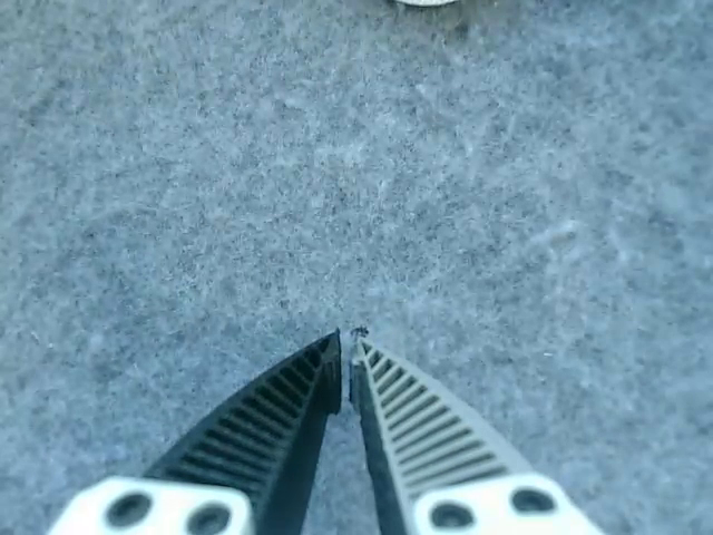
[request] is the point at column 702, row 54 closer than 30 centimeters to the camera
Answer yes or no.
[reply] Yes.
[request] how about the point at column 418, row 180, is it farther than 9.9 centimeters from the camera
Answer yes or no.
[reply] Yes.
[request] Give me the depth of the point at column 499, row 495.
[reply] 7.2 centimeters.
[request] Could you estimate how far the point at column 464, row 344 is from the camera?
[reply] 13.2 centimeters.
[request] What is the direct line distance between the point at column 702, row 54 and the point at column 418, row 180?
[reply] 7.7 centimeters.
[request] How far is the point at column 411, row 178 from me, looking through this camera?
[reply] 13.9 centimeters.
